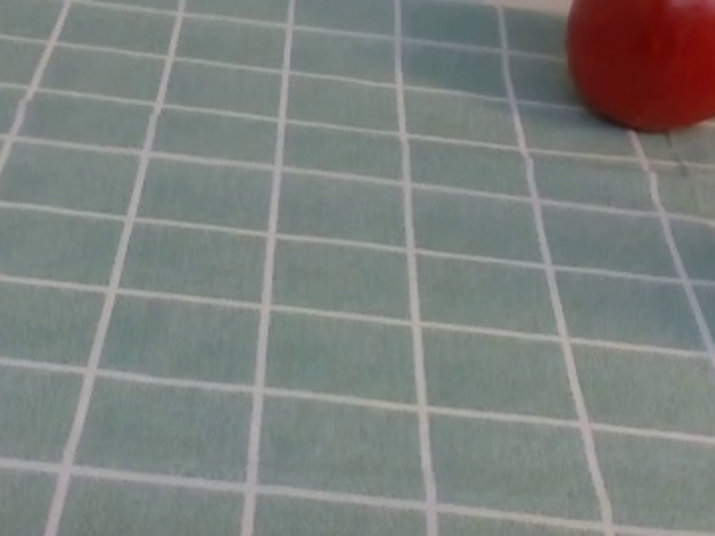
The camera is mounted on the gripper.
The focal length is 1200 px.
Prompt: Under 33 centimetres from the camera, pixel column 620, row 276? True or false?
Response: False

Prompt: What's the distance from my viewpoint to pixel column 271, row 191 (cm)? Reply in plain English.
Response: The z-distance from the camera to pixel column 271, row 191 is 43.0 centimetres.

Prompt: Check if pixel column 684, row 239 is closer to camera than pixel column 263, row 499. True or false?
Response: False

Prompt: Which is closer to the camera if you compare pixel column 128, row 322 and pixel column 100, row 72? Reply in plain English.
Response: Looking at pixel column 128, row 322 and pixel column 100, row 72, what sits nearer the lens is pixel column 128, row 322.

